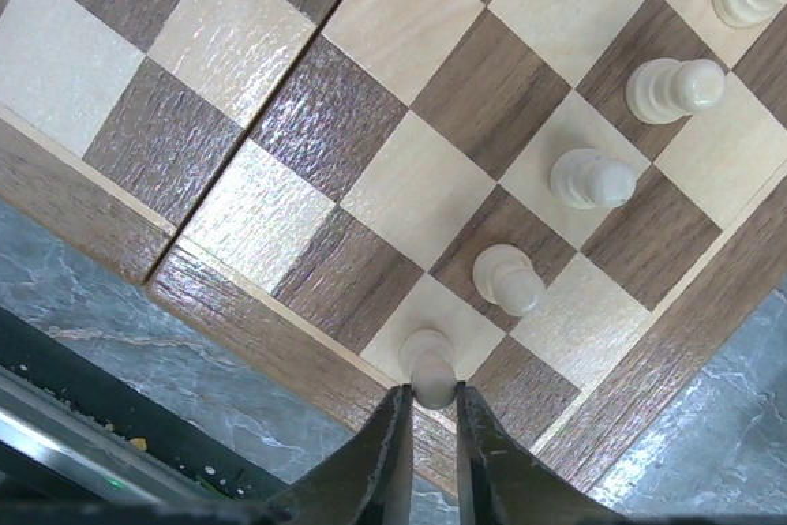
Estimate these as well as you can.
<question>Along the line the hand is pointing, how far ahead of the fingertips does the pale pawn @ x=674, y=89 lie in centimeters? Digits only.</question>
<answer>4.6</answer>
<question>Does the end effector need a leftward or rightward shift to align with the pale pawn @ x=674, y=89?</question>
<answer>right</answer>
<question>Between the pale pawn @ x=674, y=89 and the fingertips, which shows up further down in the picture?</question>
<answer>the fingertips</answer>
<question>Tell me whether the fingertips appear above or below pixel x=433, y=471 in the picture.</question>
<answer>above</answer>
